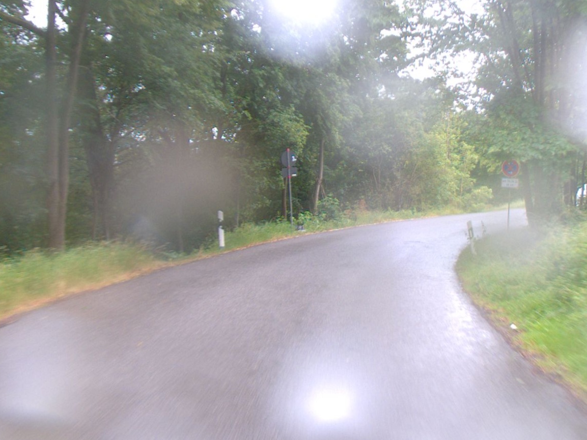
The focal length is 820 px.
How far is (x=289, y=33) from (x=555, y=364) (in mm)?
27967

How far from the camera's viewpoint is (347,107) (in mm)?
41586

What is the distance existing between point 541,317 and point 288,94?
85.8 feet

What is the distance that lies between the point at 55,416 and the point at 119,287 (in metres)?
7.78

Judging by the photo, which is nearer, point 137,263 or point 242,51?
point 137,263

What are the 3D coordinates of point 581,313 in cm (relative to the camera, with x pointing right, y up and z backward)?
(369, -114, -1040)

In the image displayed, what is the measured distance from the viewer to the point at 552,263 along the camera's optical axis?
1281cm

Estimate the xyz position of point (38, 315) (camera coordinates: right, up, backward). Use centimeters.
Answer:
(-312, -112, -1023)

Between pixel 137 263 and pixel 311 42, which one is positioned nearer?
pixel 137 263

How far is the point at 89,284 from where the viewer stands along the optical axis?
13627 mm

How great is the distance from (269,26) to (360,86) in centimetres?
1200

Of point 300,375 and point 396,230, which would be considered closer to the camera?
point 300,375

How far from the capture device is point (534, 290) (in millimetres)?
12573

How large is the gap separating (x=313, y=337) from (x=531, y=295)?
4072 millimetres

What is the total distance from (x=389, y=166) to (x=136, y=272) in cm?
4026

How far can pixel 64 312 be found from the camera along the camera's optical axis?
10556 millimetres

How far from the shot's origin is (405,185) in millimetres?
53386

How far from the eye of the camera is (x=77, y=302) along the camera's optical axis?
11.6 m

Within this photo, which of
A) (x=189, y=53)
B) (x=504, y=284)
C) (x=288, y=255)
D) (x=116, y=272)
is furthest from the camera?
(x=189, y=53)

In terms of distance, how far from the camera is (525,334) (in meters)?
9.81

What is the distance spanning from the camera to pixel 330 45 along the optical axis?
35.1 m

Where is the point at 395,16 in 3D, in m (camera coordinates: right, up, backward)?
(2.28, 4.36, -18.28)

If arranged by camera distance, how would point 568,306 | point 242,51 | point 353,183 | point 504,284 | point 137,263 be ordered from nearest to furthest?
point 568,306 < point 504,284 < point 137,263 < point 242,51 < point 353,183
